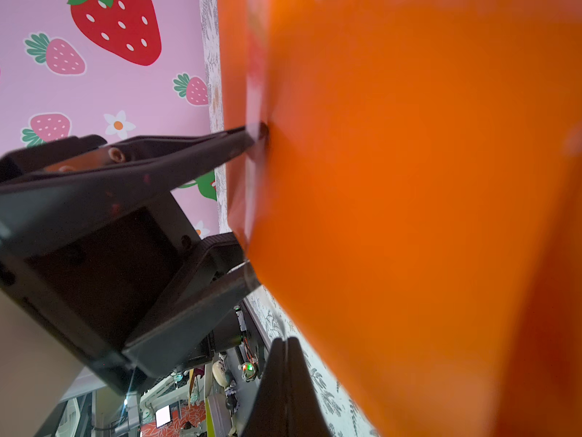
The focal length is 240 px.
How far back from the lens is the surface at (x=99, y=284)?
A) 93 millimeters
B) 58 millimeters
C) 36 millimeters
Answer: A) 93 millimeters
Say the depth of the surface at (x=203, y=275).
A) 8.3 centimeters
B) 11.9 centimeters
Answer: B) 11.9 centimeters
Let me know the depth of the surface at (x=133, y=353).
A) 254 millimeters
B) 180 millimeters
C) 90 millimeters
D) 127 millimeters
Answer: C) 90 millimeters
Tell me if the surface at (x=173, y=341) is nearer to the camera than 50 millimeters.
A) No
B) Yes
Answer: A) No
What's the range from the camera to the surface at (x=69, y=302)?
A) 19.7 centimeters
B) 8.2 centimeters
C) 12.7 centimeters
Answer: B) 8.2 centimeters
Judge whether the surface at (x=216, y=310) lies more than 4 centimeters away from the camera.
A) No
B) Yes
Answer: B) Yes
